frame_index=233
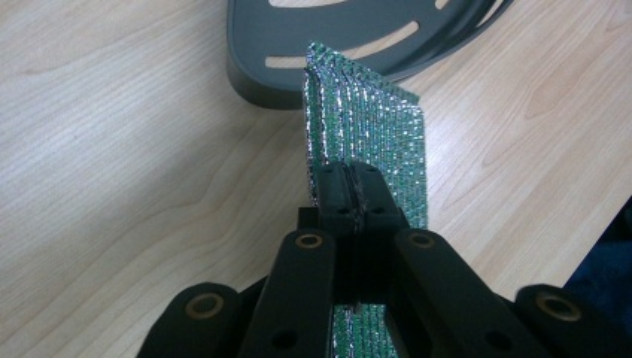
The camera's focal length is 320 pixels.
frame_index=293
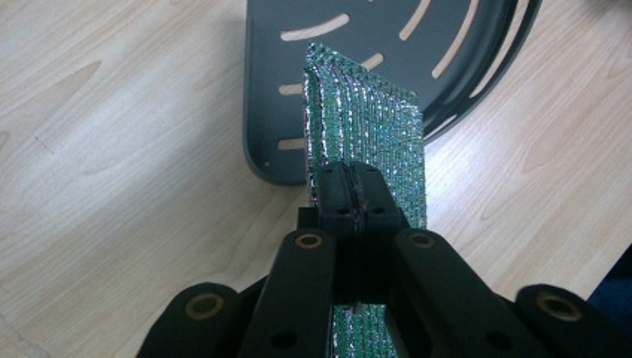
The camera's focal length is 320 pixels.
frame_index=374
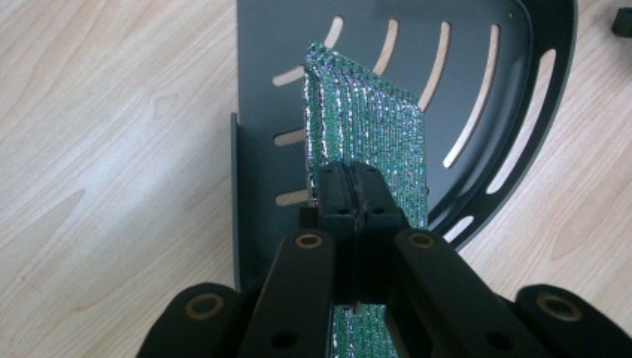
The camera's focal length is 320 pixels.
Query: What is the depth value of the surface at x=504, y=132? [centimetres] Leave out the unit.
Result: 24.1
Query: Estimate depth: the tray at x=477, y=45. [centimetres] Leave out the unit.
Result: 24.3
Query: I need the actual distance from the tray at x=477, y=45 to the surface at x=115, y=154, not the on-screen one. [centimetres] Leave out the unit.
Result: 26.8
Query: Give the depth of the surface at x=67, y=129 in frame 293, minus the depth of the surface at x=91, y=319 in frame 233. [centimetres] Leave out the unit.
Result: 3.7
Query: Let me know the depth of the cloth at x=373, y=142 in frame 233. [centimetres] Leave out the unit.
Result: 15.8
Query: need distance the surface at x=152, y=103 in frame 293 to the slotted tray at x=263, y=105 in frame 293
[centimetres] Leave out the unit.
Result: 7.6
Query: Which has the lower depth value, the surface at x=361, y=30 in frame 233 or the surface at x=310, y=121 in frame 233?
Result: surface at x=310, y=121 in frame 233
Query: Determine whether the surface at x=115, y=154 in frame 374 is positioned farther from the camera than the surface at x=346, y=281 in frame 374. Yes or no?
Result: yes
